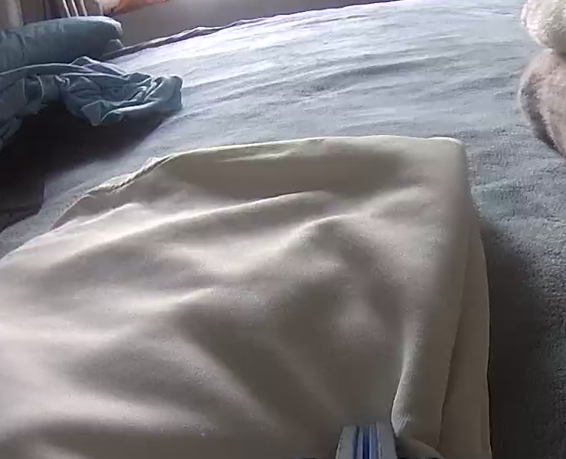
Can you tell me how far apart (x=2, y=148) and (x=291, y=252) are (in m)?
0.483

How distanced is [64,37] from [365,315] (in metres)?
1.566

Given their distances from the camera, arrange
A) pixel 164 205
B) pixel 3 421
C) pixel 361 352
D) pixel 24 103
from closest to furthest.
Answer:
1. pixel 3 421
2. pixel 361 352
3. pixel 164 205
4. pixel 24 103

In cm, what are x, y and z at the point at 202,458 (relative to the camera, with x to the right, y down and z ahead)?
(-2.1, 5.5, 13.0)

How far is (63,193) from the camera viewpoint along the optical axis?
1.512ft

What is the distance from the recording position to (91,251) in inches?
8.87

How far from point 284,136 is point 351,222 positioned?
0.255m

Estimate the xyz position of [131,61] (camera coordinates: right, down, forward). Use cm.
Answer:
(-36.5, -40.4, 127.2)

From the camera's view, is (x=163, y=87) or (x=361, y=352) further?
(x=163, y=87)

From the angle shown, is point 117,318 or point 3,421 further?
point 117,318

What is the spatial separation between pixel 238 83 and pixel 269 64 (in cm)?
9.6

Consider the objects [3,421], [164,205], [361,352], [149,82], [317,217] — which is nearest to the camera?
[3,421]

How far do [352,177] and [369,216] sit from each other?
0.040 m

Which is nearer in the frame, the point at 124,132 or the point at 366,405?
the point at 366,405

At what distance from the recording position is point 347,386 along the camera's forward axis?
15.0cm

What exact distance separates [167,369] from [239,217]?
0.083 meters

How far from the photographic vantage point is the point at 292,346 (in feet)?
0.570

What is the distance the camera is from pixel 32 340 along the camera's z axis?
0.177 meters

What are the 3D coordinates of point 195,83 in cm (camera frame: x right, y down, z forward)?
(-12.4, -20.4, 76.4)

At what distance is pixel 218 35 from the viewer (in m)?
1.338

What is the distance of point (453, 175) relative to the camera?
221 millimetres

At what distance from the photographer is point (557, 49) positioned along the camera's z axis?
0.964 feet

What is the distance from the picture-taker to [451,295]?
6.63 inches
